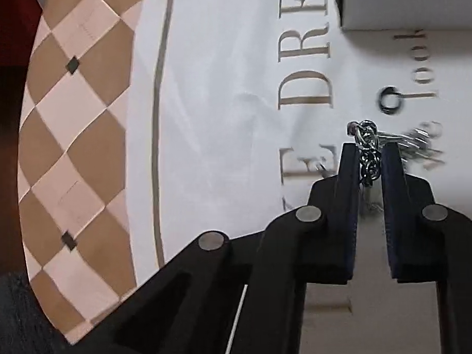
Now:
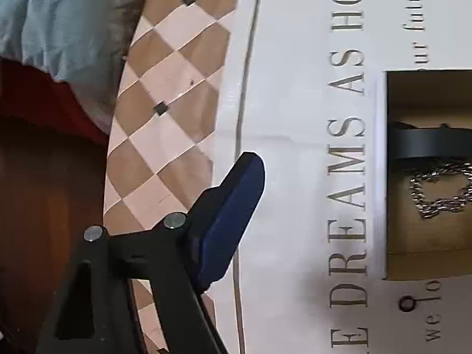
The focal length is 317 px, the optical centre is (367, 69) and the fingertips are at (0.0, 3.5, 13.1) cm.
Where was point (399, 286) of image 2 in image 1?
[376, 73]
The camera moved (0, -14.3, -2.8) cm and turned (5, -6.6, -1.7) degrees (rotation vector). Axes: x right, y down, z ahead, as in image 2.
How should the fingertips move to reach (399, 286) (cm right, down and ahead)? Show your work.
In image 1: (376, 73)
Lens distortion: too large to triangulate
Estimated depth ≈ 19.4 cm
Right of the camera ≈ 2.4 cm
Down from the camera ≈ 16.1 cm
Offset = (right, down, depth) - fingertips = (2.4, 16.1, 19.4) - (0.0, 3.5, 13.1) = (2.4, 12.6, 6.3) cm
Between the fingers? no
